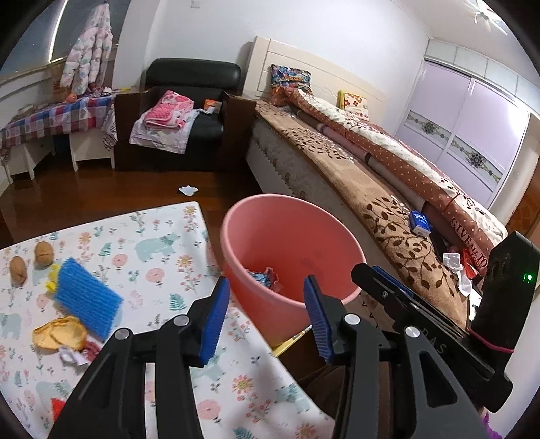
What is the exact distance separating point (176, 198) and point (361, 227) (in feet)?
3.180

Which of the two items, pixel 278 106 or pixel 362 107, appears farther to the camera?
pixel 362 107

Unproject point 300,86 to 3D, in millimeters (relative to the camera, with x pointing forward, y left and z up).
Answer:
(1472, -280, 1225)

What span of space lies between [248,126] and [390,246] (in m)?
1.132

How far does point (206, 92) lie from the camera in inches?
52.00

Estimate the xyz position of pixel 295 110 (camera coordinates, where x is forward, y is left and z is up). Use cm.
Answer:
(131.0, -19.1, 84.8)

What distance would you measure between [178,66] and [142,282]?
175.7 centimetres

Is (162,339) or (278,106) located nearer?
(162,339)

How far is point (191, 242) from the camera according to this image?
0.274 m

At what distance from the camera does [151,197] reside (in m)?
1.040

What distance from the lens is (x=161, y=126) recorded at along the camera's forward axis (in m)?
0.989

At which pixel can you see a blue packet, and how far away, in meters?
(420, 223), 0.450 meters

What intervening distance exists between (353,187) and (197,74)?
1524mm

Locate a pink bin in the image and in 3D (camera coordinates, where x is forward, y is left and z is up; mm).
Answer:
[287,236], at (412, -38, -15)

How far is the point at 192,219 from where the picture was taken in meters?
0.301

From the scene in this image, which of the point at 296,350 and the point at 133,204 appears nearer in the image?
the point at 296,350

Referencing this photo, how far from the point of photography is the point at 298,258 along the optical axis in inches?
16.95

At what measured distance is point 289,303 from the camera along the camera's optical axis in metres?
0.209

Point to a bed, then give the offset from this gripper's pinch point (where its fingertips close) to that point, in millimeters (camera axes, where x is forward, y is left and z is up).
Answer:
(371, 176), offset (553, -381, 231)

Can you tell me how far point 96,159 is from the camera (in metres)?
1.132

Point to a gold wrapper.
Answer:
(61, 333)

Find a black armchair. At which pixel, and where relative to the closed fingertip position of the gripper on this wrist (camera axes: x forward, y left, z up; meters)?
(206, 129), offset (1.011, 0.384, 0.647)

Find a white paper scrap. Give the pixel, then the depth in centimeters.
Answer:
[187,191], 114.7 centimeters
